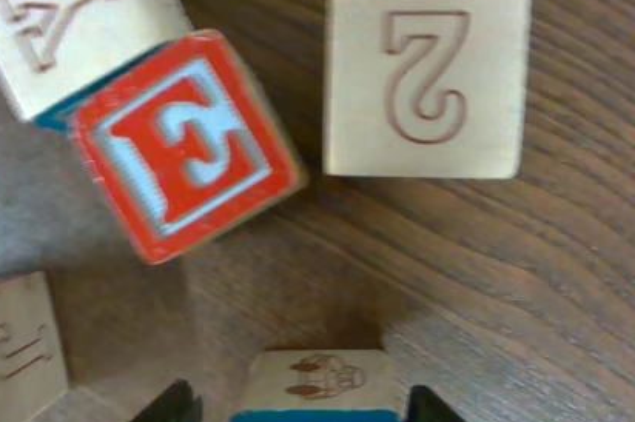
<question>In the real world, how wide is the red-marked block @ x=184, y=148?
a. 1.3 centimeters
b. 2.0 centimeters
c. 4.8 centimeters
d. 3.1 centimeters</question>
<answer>d</answer>
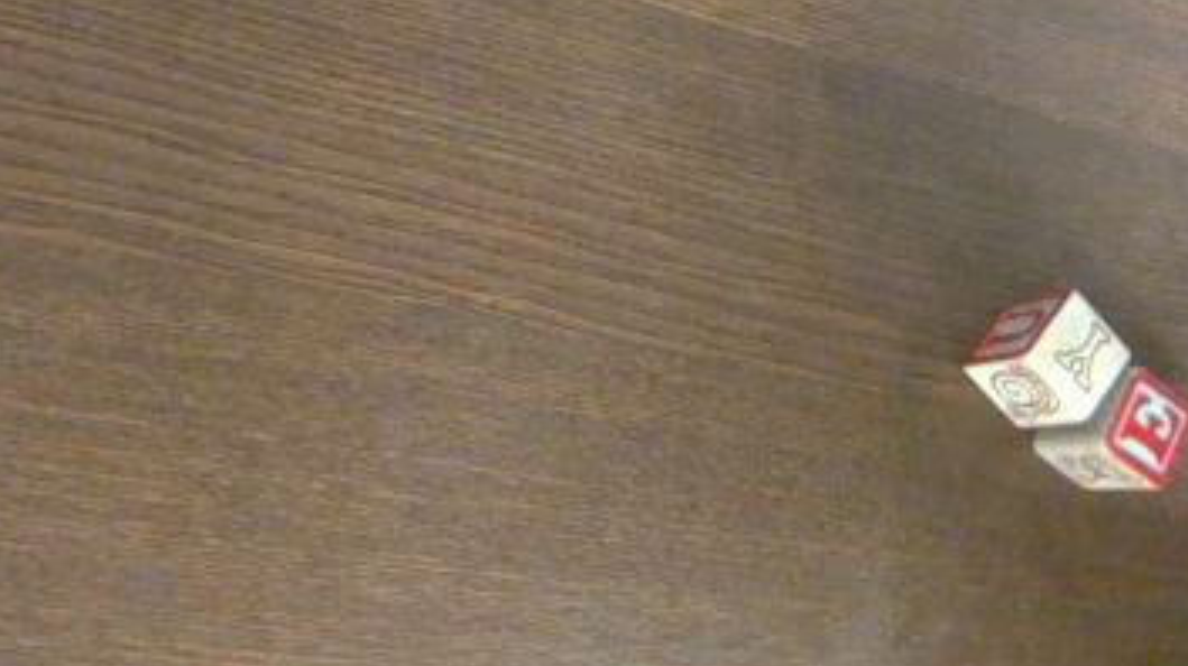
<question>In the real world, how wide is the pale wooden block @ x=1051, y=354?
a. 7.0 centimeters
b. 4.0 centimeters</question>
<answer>b</answer>
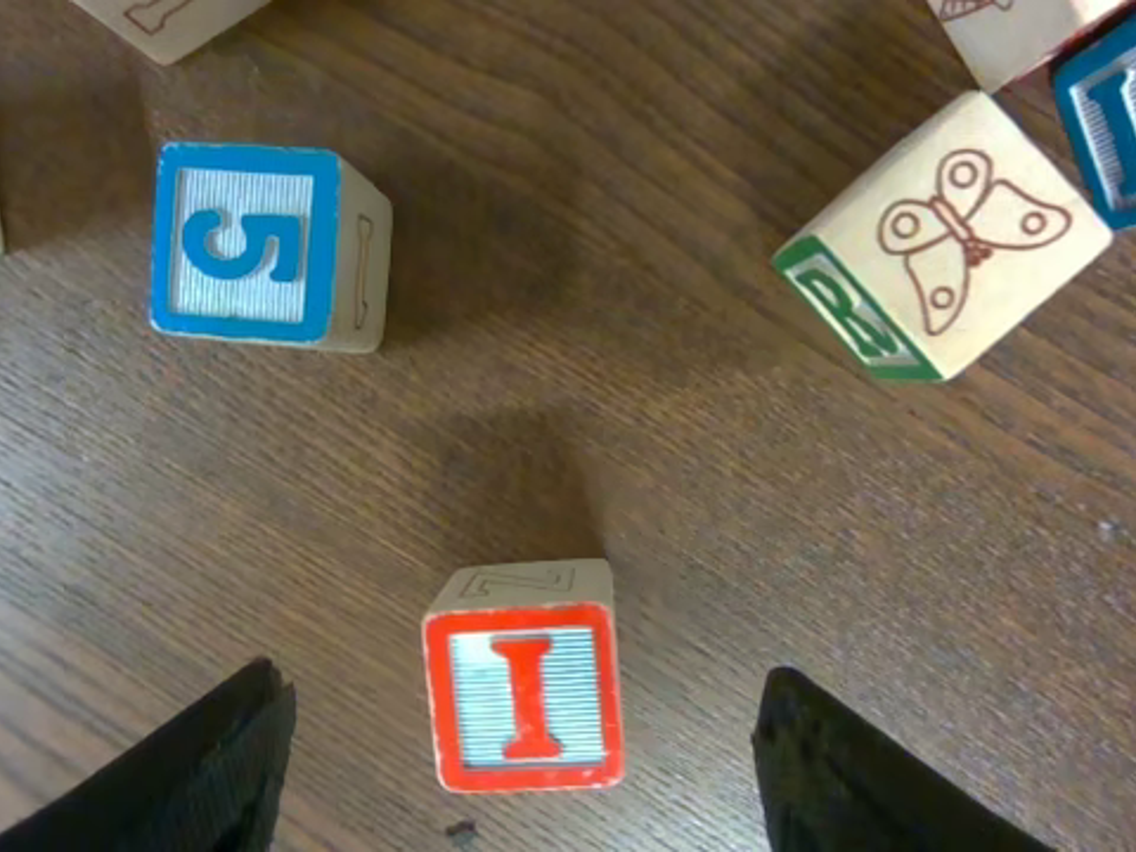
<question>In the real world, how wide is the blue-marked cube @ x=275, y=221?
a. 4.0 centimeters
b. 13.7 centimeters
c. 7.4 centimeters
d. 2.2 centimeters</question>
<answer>a</answer>
